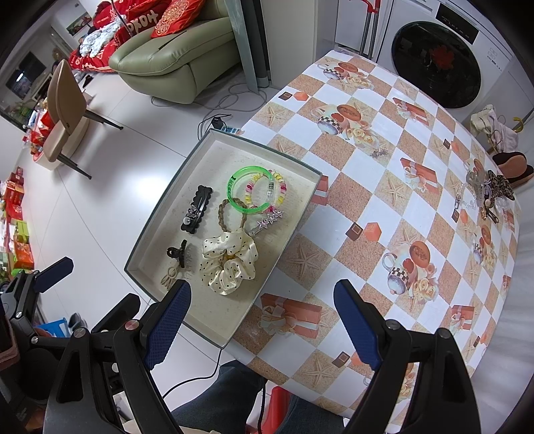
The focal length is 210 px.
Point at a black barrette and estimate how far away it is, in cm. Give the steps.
Position in the image: (197, 208)
Edge pixels: (187, 232), (205, 186)
Size in the image = √((205 - 187)² + (232 - 186)²) = 49 px
Actual size ≈ 8.0 cm
Distance = focal length · actual size / size in the image = 210 · 8.0 / 49 = 34.3 cm
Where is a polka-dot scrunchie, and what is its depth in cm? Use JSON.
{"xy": [230, 262], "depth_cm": 26.3}
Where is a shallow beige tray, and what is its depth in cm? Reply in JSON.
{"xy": [213, 320], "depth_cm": 28.7}
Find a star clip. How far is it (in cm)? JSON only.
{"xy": [269, 220], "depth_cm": 30.7}
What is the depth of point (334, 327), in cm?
27.3
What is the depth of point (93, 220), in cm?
103.8
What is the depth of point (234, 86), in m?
1.088
